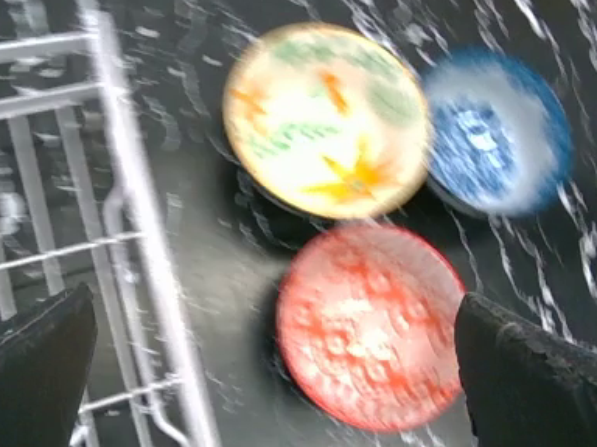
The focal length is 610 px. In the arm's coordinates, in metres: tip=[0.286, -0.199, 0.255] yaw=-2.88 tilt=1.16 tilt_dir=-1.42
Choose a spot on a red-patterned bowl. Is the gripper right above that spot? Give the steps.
Red-patterned bowl: at (369, 301)
Spot straight below the gripper: (186, 361)
Offset right in the image ≈ 0.114 m
Offset up in the image ≈ 0.039 m
Image right, in the arm's axes = (cos(yaw), sin(yaw)) = (cos(-2.88), sin(-2.88)) = (-0.966, -0.259)
Image up, in the arm's axes = (-sin(yaw), cos(yaw)) = (0.259, -0.966)
Move = offset right * image right + offset up * image up = 0.114 * (-0.966, -0.259) + 0.039 * (0.259, -0.966) = (-0.100, -0.067) m
New position = tip + move = (0.286, -0.199) + (-0.100, -0.067) = (0.186, -0.266) m
Length of the move = sqrt((-0.100)^2 + (-0.067)^2) = 0.120 m
Lined up (within 0.02 m)? 0.120 >= 0.02, so no
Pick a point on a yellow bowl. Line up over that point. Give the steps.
Yellow bowl: at (327, 114)
Spot straight below the gripper: (186, 361)
Offset right in the image ≈ 0.083 m
Offset up in the image ≈ 0.160 m
Image right, in the arm's axes = (cos(yaw), sin(yaw)) = (cos(-2.88), sin(-2.88)) = (-0.966, -0.259)
Image up, in the arm's axes = (-sin(yaw), cos(yaw)) = (0.259, -0.966)
Move = offset right * image right + offset up * image up = 0.083 * (-0.966, -0.259) + 0.160 * (0.259, -0.966) = (-0.039, -0.176) m
New position = tip + move = (0.286, -0.199) + (-0.039, -0.176) = (0.247, -0.375) m
Length of the move = sqrt((-0.039)^2 + (-0.176)^2) = 0.180 m
Lined up before the move (within 0.02 m)? 0.180 >= 0.02, so no
